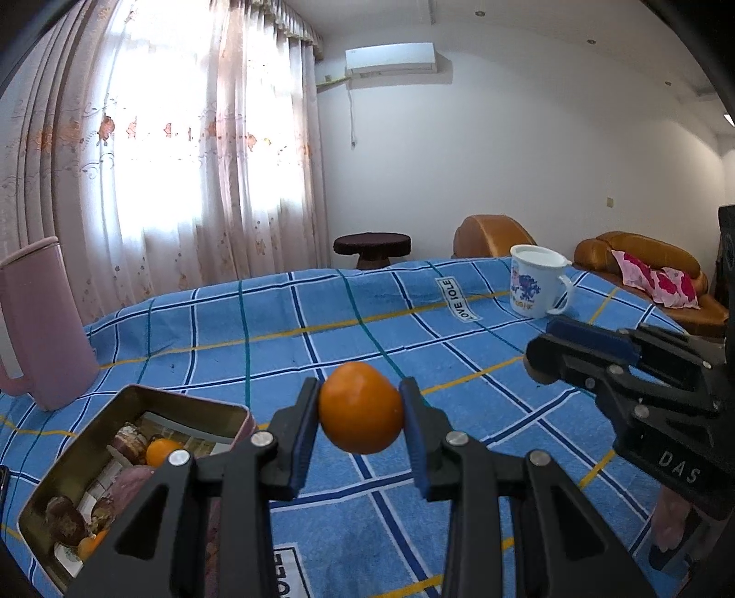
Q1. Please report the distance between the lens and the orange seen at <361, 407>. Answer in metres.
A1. 0.097 m.

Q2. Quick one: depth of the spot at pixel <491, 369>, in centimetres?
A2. 27.1 cm.

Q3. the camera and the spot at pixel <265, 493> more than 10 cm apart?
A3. Nope.

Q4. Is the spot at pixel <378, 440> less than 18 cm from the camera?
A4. Yep.

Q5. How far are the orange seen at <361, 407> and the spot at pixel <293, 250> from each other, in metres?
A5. 2.075 m.

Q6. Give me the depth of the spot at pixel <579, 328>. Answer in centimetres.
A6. 11.7 cm.

